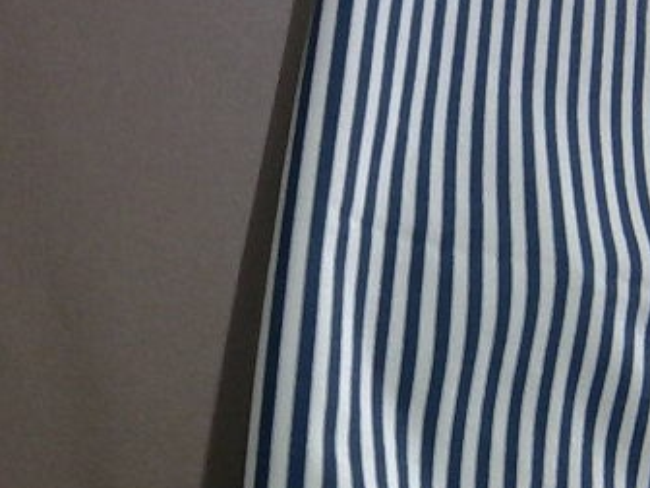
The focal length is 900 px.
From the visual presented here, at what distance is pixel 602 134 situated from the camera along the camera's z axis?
0.223 metres

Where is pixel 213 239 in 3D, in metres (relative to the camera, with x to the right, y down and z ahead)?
(-0.022, -0.001, 0.176)

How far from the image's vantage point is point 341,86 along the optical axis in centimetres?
19.5

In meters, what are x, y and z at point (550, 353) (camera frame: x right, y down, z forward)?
(0.050, 0.024, 0.200)

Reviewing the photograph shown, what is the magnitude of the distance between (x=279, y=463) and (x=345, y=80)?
8.2cm

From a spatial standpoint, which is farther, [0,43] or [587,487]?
[587,487]

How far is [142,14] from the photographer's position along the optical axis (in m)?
0.181

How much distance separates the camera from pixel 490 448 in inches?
7.44

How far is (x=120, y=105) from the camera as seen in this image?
175 millimetres

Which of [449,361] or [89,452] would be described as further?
[449,361]

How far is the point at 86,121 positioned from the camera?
6.74 inches

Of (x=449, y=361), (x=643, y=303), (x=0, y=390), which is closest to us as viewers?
(x=0, y=390)

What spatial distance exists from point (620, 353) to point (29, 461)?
13.0 cm

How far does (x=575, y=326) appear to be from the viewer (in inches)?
7.96

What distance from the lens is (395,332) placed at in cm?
18.6

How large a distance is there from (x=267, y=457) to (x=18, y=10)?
0.313ft

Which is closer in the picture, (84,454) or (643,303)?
(84,454)

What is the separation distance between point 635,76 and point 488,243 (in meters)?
0.067

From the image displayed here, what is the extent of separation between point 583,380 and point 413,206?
56 mm

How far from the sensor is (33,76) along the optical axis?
169 millimetres

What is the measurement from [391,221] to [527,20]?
0.065 meters

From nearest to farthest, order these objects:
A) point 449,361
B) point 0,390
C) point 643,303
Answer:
1. point 0,390
2. point 449,361
3. point 643,303

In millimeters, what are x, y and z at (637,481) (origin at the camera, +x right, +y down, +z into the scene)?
(72, 54, 203)
